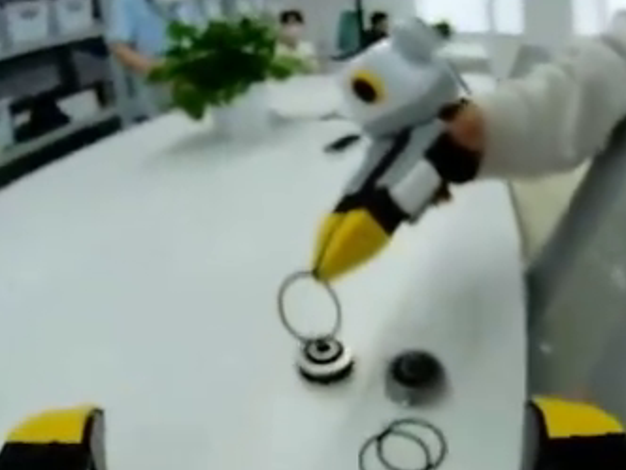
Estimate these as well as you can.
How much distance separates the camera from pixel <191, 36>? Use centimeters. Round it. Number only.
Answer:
82
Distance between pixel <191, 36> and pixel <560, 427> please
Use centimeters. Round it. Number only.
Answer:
96
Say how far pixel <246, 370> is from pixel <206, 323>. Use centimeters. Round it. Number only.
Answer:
7
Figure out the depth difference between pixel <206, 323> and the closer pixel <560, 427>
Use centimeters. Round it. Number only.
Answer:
27
